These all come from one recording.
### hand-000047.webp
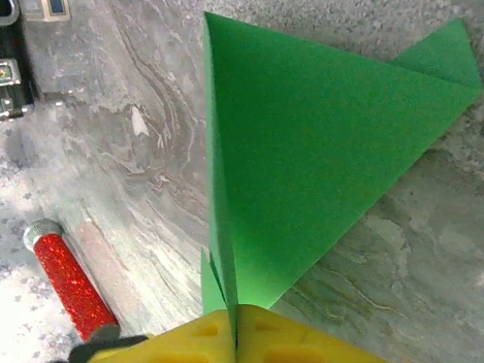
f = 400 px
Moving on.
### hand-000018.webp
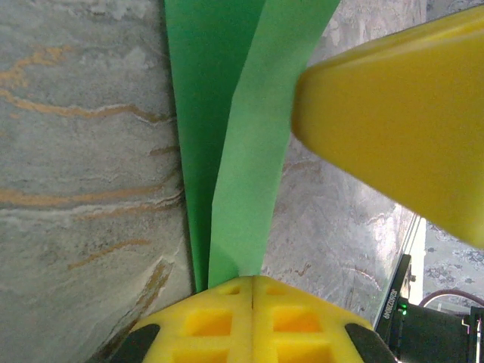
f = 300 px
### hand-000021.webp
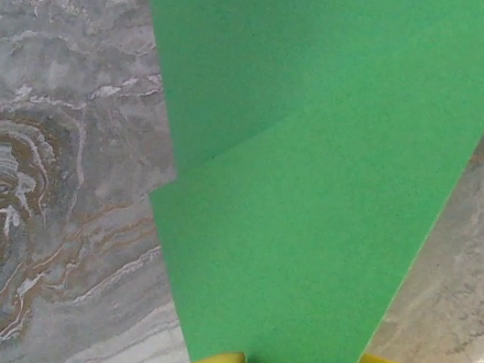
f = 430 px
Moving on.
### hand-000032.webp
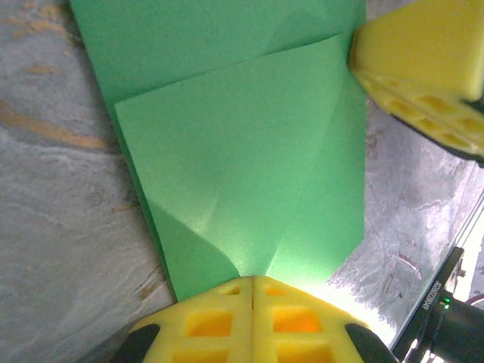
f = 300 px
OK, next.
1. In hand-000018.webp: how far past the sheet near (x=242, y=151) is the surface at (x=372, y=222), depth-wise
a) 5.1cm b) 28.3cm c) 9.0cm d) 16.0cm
d) 16.0cm
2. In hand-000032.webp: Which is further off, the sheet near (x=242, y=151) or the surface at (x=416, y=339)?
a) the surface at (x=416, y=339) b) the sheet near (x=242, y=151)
a) the surface at (x=416, y=339)
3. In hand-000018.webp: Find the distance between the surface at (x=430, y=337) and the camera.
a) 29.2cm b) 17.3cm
a) 29.2cm
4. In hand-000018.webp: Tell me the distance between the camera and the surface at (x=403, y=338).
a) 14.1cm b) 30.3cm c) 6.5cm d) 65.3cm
b) 30.3cm
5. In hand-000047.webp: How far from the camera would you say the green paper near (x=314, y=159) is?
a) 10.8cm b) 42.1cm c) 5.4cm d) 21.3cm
a) 10.8cm
